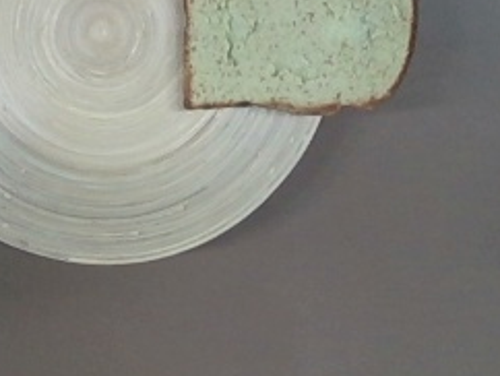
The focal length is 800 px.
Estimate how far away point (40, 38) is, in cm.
54.0
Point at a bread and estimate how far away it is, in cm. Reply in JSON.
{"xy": [298, 13], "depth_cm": 48.3}
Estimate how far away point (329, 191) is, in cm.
56.1
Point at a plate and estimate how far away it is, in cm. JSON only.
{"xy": [23, 9], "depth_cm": 53.6}
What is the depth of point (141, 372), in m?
0.592
